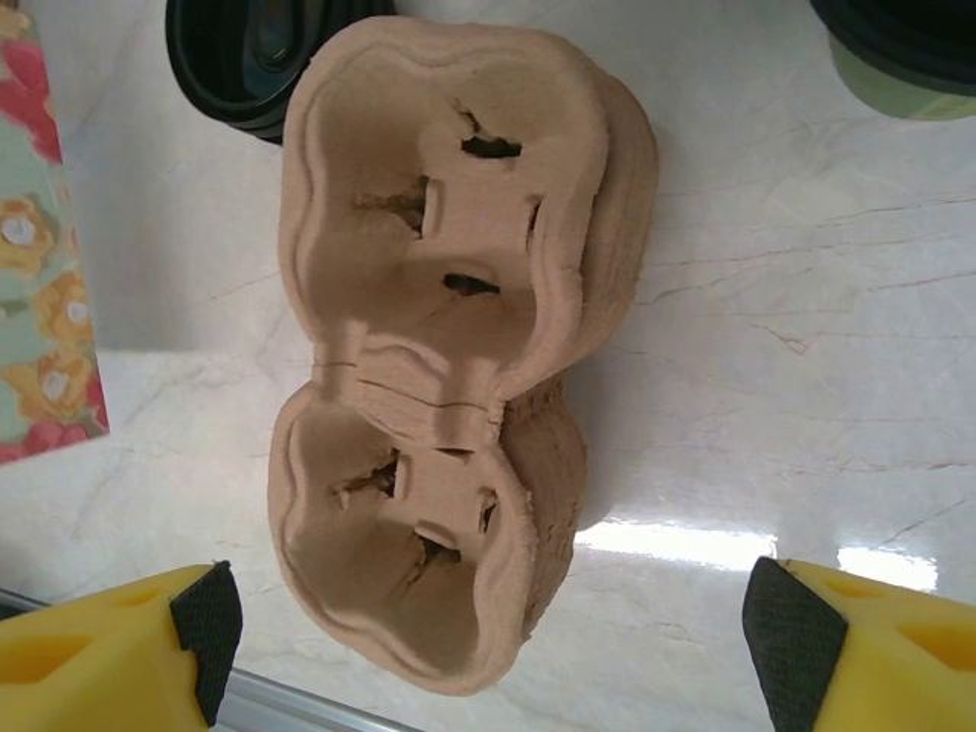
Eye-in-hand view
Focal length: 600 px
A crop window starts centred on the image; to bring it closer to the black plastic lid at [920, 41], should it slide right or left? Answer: right
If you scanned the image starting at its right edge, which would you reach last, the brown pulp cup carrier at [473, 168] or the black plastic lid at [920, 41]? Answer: the brown pulp cup carrier
